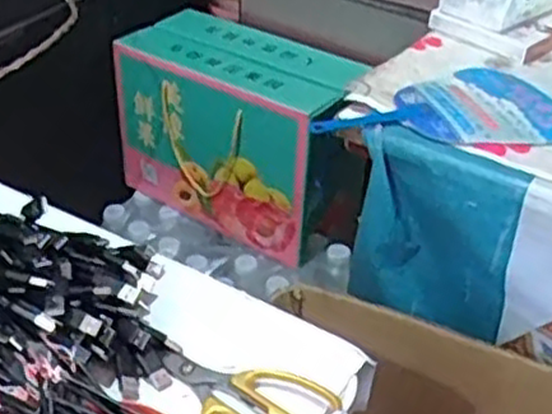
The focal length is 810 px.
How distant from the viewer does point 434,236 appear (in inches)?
32.44

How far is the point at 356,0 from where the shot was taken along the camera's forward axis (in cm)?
103.3

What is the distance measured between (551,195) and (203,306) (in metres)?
0.32

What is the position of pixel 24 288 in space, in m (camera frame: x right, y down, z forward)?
(-0.162, 0.053, 0.514)

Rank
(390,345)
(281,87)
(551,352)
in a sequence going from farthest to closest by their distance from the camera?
(281,87) > (390,345) > (551,352)

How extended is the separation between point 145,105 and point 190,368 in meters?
0.62

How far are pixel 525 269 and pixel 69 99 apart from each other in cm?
63.5

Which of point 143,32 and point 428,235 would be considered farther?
point 143,32

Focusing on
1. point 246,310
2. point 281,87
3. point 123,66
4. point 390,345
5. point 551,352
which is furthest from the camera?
point 123,66

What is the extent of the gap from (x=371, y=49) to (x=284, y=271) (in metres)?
0.32

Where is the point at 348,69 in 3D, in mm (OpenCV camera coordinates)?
(90, -172, 1022)

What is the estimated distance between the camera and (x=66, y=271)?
22.29 inches

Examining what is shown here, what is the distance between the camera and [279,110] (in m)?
0.97

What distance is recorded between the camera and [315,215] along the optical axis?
119.8 cm

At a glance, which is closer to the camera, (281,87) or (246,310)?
(246,310)

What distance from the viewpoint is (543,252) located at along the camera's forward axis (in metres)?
0.74

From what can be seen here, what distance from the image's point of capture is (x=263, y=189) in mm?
1042

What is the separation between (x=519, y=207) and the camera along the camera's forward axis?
73.9 cm

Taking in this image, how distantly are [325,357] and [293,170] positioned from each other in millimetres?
438

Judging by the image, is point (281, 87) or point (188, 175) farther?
point (188, 175)

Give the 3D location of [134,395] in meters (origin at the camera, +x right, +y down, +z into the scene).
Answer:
(-0.096, 0.129, 0.546)

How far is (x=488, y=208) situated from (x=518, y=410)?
0.22m

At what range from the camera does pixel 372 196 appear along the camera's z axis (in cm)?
83.4
